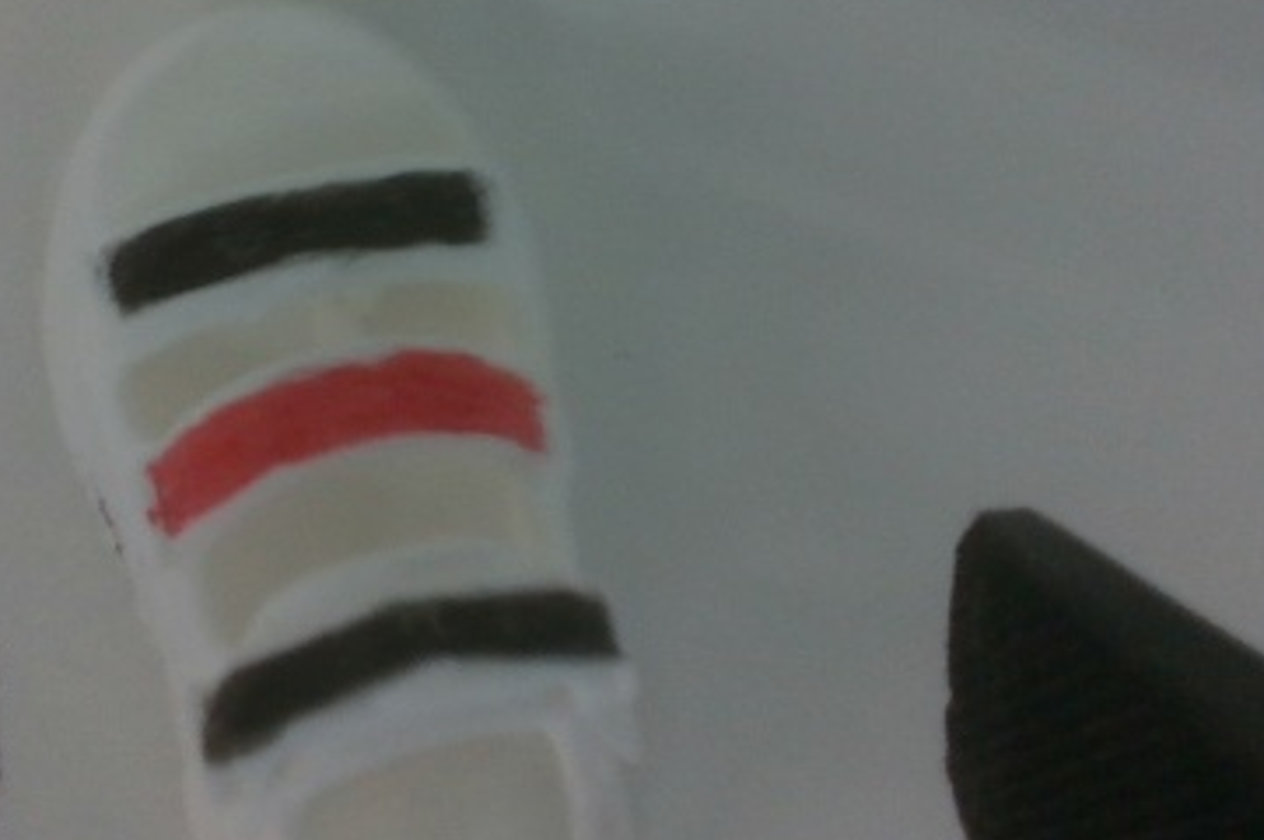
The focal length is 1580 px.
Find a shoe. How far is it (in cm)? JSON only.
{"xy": [330, 484], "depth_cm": 15.7}
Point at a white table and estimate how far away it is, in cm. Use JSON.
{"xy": [996, 29], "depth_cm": 22.7}
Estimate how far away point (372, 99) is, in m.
0.181
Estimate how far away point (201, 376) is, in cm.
16.7
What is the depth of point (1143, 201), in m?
0.229
